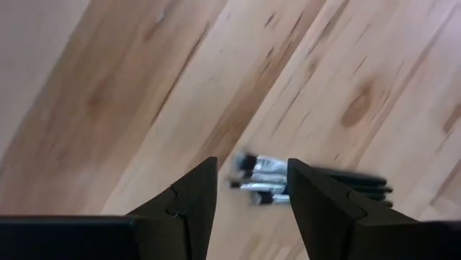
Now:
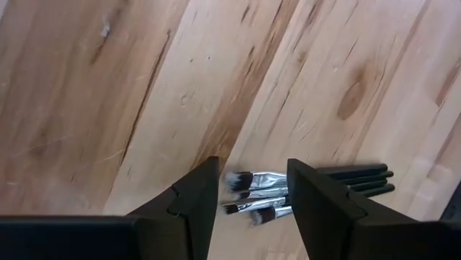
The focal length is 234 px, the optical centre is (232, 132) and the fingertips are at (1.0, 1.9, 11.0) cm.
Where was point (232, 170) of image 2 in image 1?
[241, 149]
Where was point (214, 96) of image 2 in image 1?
[234, 83]
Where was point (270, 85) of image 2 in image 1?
[283, 83]
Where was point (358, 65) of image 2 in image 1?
[365, 80]
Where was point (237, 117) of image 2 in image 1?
[251, 105]
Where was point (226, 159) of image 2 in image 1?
[236, 140]
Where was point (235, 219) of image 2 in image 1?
[237, 196]
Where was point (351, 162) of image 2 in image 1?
[351, 168]
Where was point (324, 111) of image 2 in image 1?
[329, 115]
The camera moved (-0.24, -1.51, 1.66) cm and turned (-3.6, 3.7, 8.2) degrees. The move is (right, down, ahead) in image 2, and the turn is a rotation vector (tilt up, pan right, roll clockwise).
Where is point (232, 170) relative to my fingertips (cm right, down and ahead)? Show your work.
Same point in image 1: (241, 149)
Lens distortion: small
With the camera's turn undone = (241, 149) rotated by (3.6, -3.7, -8.2) degrees = (227, 134)
Disparity in y = 134 - 170 = -36 px
Pixels from centre = 134 - 132 = 2 px
Depth = (focal length × move down - pixels from centre × move ahead) / disparity = (234 × (-1.51) - 2 × 1.66) / (-36) = (-353.34 - 3.32) / (-36) = -356.66 / (-36) = 9.9 cm
Right of the camera = (x - centre x) × depth / focal length = (232 - 232) × 9.9 / 234 = 0.0 cm
Down from the camera = (y - centre y) × depth / focal length = (170 - 132) × 9.9 / 234 = 1.6 cm
Offset = (right, down, depth) - fingertips = (0.0, 1.6, 9.9) - (1.0, 1.9, 11.0) = (-1.0, -0.3, -1.1) cm
If I closed now, would that point be between the fingertips? yes
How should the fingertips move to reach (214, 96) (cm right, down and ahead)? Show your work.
Same point in image 1: (234, 83)
Lens distortion: small
With the camera's turn undone = (234, 83) rotated by (3.6, -3.7, -8.2) degrees = (211, 69)
Disparity in y = 69 - 96 = -27 px
Pixels from centre = 69 - 132 = -63 px
Depth = (focal length × move down - pixels from centre × move ahead) / disparity = (234 × (-1.51) - (-63) × 1.66) / (-27) = (-353.34 - (-104.58)) / (-27) = -248.76 / (-27) = 9.2 cm
Right of the camera = (x - centre x) × depth / focal length = (214 - 232) × 9.2 / 234 = -0.7 cm
Down from the camera = (y - centre y) × depth / focal length = (96 - 132) × 9.2 / 234 = -1.4 cm
Offset = (right, down, depth) - fingertips = (-0.7, -1.4, 9.2) - (1.0, 1.9, 11.0) = (-1.7, -3.3, -1.8) cm
If I closed now, would that point be between the fingertips? no
